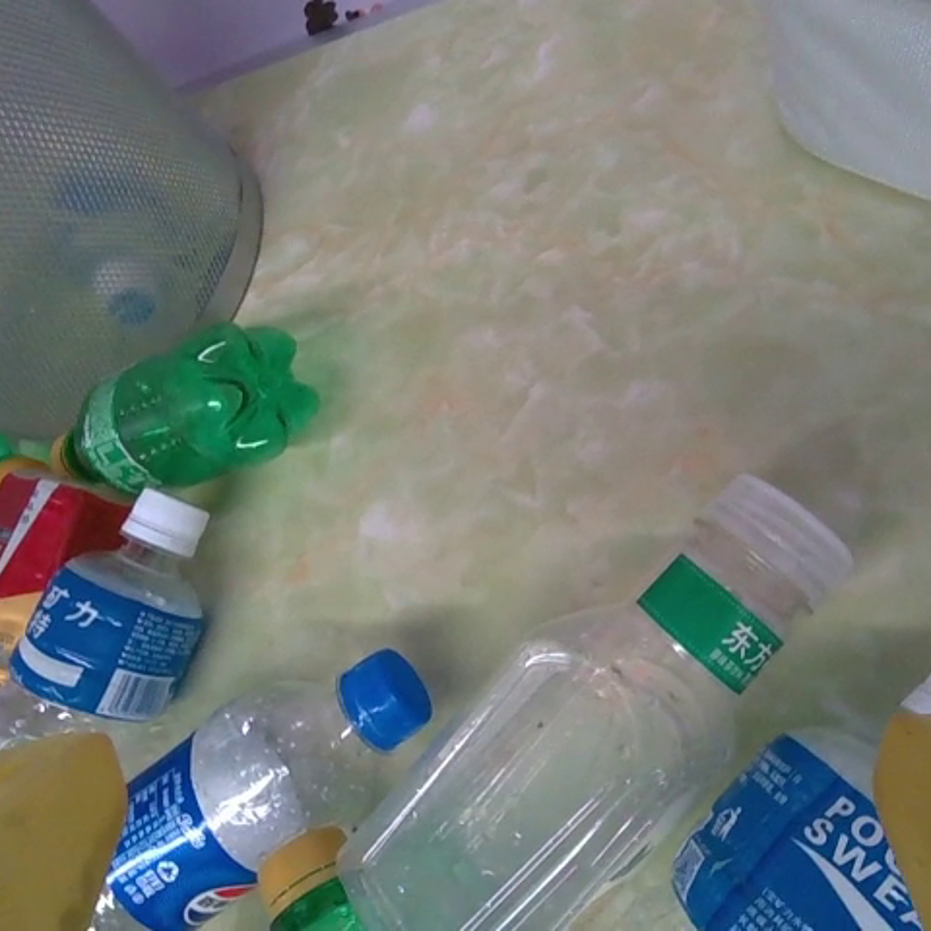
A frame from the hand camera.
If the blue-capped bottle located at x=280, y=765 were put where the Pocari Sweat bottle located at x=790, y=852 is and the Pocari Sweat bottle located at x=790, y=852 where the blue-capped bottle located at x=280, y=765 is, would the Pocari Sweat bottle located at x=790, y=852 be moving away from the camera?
yes
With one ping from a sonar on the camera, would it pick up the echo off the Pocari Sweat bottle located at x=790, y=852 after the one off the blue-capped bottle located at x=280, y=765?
no
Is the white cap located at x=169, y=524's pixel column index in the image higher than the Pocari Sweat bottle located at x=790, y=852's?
no
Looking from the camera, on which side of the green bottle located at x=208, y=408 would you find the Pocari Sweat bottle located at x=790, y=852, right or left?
right
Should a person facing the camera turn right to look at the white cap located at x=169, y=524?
yes
